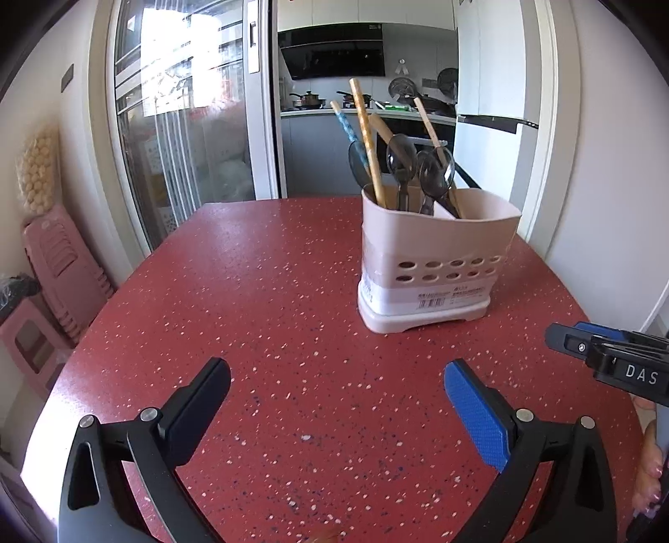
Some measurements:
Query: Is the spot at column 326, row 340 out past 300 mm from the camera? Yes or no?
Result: no
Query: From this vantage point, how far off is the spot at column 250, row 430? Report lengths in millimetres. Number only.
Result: 177
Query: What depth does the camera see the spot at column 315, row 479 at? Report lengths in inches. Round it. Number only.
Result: 6
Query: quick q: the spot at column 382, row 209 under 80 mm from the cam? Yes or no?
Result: no
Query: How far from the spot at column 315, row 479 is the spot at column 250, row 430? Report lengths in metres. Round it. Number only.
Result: 0.07
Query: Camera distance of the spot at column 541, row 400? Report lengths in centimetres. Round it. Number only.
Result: 17
